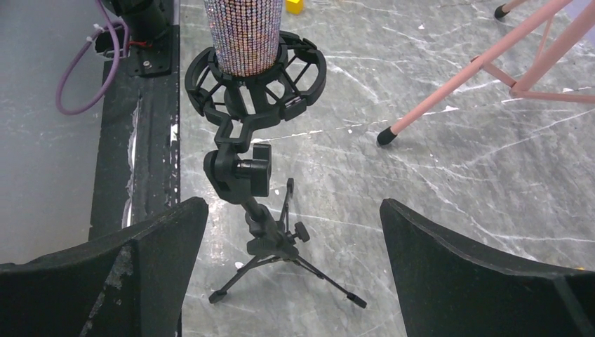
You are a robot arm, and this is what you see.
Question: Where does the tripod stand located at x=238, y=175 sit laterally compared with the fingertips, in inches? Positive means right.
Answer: -1.1

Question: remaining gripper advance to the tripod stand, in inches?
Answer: 0.7

